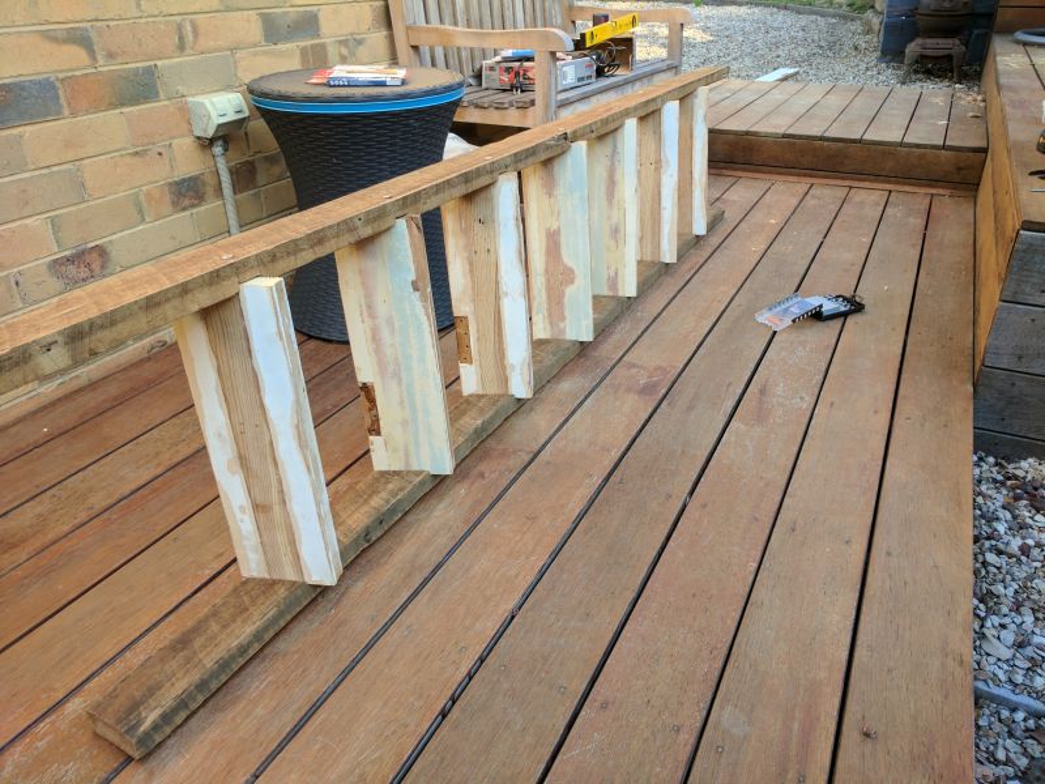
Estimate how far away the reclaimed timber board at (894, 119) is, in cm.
392.6
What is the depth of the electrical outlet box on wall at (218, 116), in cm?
232.2
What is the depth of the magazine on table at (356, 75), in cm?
219.5
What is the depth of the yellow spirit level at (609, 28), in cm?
339.5
